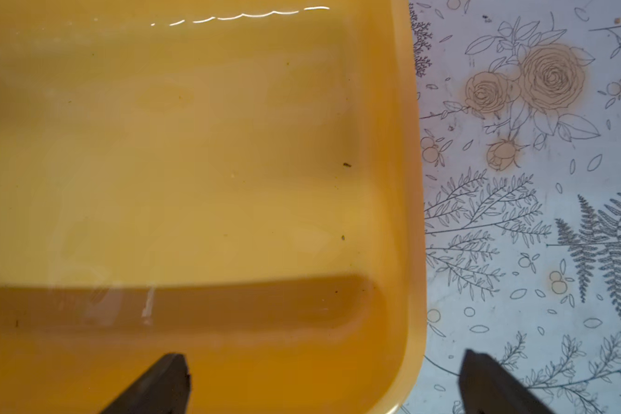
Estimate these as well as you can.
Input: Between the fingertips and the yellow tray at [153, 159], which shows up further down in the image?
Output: The fingertips.
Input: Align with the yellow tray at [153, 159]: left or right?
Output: left
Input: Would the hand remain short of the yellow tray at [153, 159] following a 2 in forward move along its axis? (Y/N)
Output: Y.
